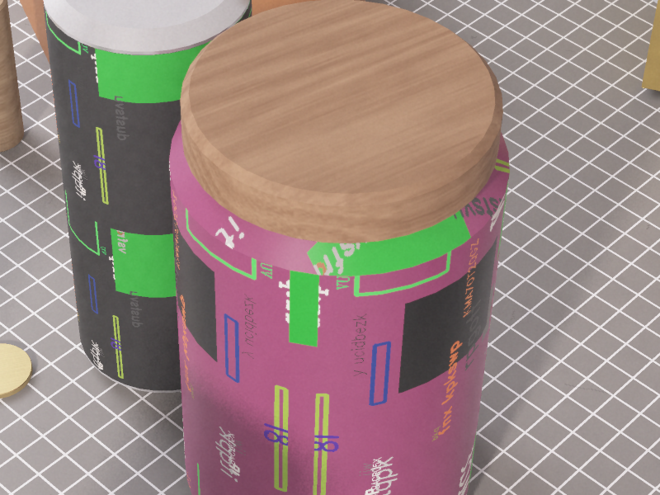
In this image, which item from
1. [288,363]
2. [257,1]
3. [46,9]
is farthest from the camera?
[257,1]

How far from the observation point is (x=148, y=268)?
0.480 metres

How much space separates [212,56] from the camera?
413 millimetres

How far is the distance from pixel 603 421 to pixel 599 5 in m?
0.207

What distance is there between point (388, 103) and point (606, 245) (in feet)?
0.619

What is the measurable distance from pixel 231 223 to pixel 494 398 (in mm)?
154

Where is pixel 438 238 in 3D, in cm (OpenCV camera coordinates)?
(2.4, -0.2, 39.5)

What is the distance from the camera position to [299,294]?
1.297 ft

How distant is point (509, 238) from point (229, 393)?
0.553ft

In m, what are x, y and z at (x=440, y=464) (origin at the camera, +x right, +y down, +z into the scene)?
(0.029, 0.056, 0.454)

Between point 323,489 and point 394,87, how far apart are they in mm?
106

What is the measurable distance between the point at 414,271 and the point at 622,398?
15.2 centimetres

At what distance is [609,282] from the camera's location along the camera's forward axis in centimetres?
55.9

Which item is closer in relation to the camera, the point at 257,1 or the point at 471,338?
the point at 471,338

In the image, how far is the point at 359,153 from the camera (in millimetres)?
389

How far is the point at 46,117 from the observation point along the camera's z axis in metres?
0.610

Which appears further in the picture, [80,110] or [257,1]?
[257,1]

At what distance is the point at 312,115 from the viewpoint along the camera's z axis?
398 millimetres

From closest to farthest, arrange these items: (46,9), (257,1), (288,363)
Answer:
(288,363) → (46,9) → (257,1)

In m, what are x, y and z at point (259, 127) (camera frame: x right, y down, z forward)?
(-0.016, -0.027, 0.394)

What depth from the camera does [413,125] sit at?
396mm

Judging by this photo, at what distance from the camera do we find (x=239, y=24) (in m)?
0.422
